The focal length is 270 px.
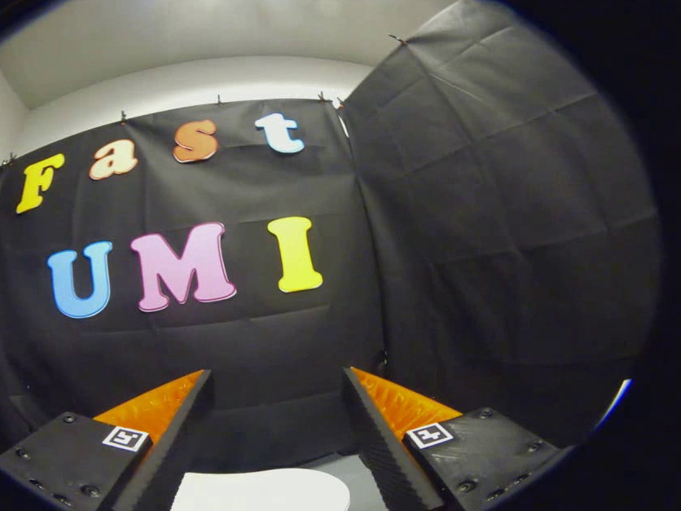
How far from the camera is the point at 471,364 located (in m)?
0.721

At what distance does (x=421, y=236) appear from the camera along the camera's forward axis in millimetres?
918

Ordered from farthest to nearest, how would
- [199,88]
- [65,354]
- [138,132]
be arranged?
[199,88]
[138,132]
[65,354]

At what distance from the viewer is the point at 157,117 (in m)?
0.925

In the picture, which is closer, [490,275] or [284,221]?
[490,275]

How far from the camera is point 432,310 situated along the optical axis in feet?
2.886

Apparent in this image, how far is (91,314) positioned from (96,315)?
0.024 metres

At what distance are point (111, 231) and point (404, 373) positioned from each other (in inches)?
50.63

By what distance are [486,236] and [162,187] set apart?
1139 mm

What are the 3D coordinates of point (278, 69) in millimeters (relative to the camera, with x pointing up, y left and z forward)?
(1711, 364, 1594)

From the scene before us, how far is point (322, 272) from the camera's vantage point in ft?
3.143

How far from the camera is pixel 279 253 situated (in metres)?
0.919

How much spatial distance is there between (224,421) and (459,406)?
0.810m

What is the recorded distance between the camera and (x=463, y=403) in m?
0.705

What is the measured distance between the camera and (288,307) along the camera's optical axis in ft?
2.861

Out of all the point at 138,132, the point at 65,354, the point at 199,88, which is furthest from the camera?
the point at 199,88

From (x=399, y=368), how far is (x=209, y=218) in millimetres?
979

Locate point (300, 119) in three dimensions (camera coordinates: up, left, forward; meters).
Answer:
(0.788, 0.158, 1.176)

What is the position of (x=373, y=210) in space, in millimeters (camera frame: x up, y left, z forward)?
(211, -142, 1092)

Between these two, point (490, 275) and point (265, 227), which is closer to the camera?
point (490, 275)

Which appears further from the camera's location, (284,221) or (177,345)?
(284,221)

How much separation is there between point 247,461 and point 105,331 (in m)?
0.758

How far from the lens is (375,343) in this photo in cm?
97.4
